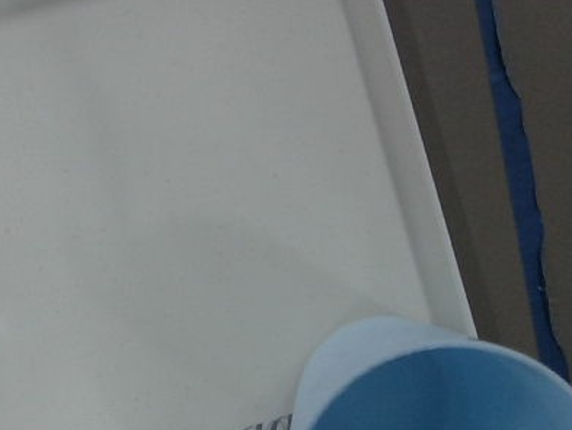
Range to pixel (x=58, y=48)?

About 9.0 in

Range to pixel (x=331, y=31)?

About 9.2 in

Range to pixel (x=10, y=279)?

About 9.0 in

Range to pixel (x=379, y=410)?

About 9.3 in

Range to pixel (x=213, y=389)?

About 9.3 in

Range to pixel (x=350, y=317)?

About 9.3 in

